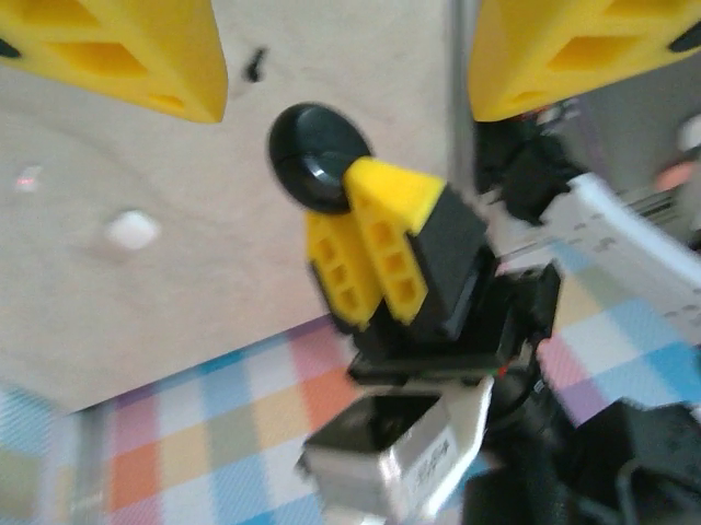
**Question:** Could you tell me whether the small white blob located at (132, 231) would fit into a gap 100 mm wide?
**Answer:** Yes

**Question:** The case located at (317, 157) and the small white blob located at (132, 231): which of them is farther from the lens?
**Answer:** small white blob

